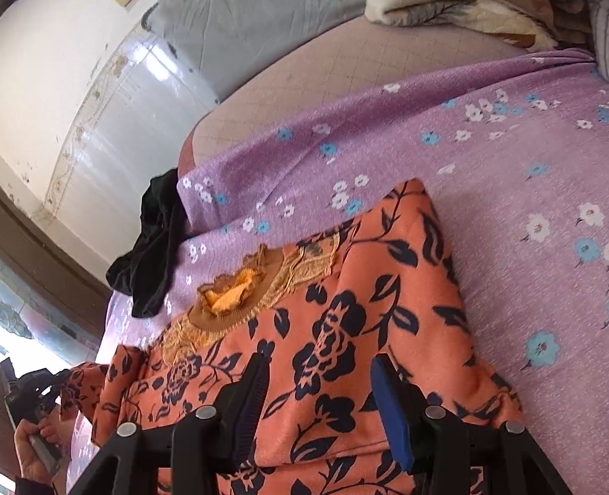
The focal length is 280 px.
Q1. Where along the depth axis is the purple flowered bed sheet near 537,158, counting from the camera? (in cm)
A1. 18.7 centimeters

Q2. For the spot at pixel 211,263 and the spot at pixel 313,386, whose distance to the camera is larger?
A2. The spot at pixel 211,263

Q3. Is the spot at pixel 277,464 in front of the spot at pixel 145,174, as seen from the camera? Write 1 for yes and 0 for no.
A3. 1

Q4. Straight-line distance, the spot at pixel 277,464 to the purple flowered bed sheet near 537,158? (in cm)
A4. 33.9 centimeters

